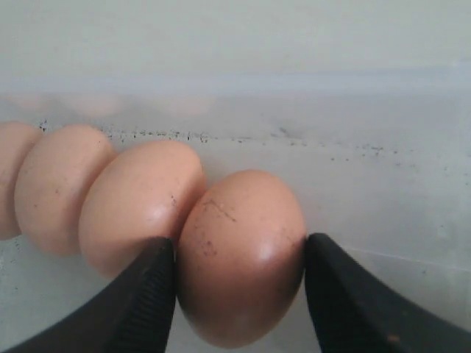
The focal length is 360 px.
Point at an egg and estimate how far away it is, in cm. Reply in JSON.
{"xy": [241, 259], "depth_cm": 10.0}
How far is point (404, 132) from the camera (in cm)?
14.0
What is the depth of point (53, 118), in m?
0.216
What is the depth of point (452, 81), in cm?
13.7
